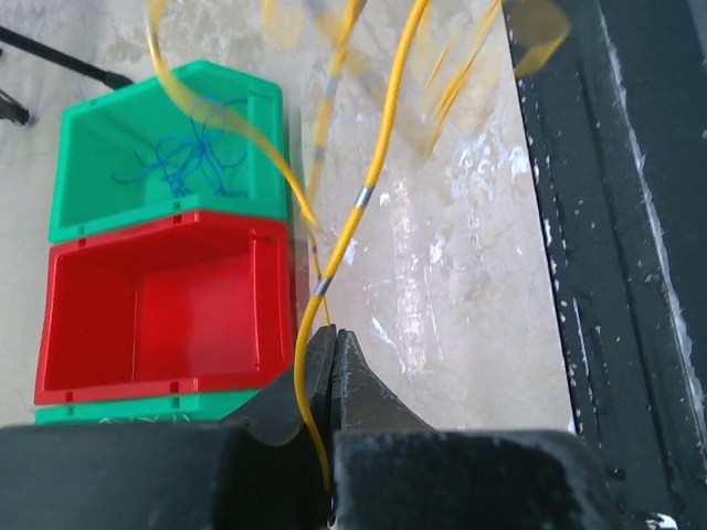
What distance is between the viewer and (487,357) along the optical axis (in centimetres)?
28.5

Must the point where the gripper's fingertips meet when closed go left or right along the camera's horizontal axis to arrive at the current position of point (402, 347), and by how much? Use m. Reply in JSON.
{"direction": "right", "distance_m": 0.038}

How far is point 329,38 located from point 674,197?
29.8 centimetres

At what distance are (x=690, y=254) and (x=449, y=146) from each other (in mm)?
170

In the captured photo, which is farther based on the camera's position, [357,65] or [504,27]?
[357,65]

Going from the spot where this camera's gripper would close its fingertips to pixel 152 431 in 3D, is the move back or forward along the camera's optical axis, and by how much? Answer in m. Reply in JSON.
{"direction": "back", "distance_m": 0.114}

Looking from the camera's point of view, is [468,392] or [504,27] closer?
[468,392]

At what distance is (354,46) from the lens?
1.219 feet

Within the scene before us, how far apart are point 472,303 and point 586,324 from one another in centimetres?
7.1

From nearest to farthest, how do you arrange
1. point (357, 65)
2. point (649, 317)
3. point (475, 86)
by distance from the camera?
point (649, 317)
point (475, 86)
point (357, 65)

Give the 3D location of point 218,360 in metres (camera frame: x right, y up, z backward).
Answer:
(-0.115, -0.074, -0.346)

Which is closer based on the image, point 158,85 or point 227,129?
point 158,85

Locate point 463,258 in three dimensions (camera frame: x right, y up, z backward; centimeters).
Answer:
(7.2, 0.7, -30.3)

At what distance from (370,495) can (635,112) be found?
1.078 ft

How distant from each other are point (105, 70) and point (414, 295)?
0.436m

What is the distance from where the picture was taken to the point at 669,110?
272mm

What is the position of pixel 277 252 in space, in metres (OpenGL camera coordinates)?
(-0.060, 0.012, -0.314)

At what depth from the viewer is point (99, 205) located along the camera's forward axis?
0.365 m

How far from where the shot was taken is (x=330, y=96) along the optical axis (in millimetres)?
368

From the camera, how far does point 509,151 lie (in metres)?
0.308

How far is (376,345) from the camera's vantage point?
31.1cm

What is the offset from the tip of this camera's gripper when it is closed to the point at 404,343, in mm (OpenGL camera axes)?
(39, -29, -157)

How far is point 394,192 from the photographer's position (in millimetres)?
331

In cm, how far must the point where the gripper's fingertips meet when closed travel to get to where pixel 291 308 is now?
17.3

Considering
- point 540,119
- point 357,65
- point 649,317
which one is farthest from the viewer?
point 357,65

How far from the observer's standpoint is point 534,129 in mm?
303

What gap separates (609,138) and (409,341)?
0.191 metres
